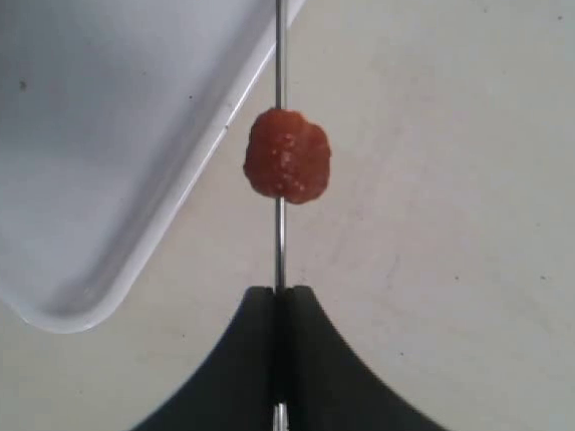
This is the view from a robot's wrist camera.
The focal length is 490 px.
(1) How far does the camera sit from the spot at 165,340? Tell me briefly.
Solution: 19.6 cm.
(2) From the camera's point of view, is the spot at 206,366 more than 4 cm away? Write 1 for yes and 0 for no.
Solution: 1
(3) Can you tell how far the spot at 419,165 is from the camera? Tell me briefly.
Solution: 17.3 cm or so.
(4) How far does the spot at 552,296 lie from the point of view of this shot? Tell me briefly.
Solution: Approximately 16.5 cm.
